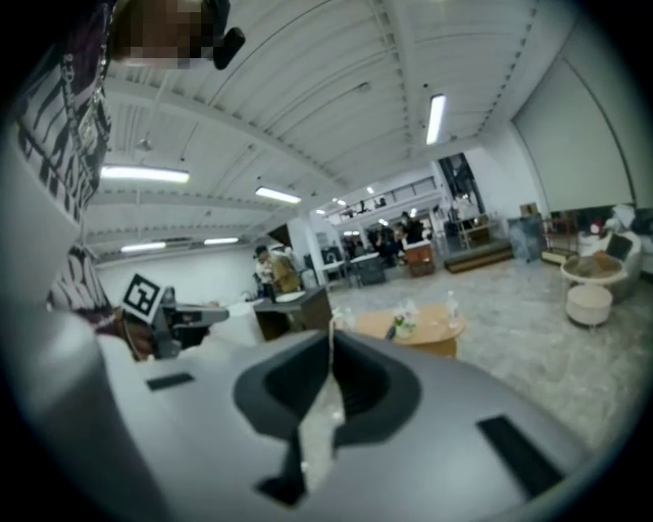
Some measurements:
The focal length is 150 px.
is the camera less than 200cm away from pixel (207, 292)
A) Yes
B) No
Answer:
B)
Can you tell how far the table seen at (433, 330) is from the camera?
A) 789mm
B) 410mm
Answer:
A)
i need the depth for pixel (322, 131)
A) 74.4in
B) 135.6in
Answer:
A)
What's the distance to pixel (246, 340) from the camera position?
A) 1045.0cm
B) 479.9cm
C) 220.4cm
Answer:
C)
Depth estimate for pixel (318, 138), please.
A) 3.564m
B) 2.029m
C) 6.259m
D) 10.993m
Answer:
B)
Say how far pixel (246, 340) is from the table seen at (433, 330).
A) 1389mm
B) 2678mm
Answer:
B)
